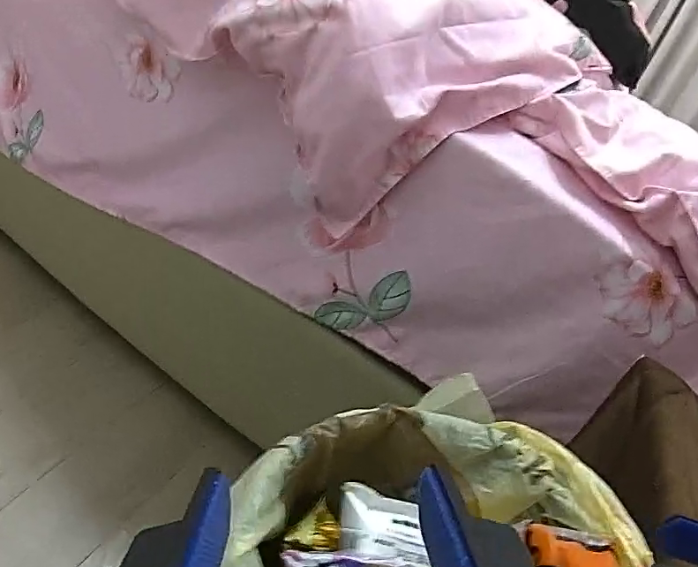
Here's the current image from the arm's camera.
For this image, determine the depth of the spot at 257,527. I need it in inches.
around 7.3 inches

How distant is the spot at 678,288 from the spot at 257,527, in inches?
around 17.7 inches

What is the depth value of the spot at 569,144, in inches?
around 19.5 inches

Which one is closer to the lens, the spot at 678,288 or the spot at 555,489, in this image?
the spot at 555,489

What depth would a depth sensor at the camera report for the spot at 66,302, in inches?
around 33.6 inches

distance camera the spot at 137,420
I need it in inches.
around 29.5 inches

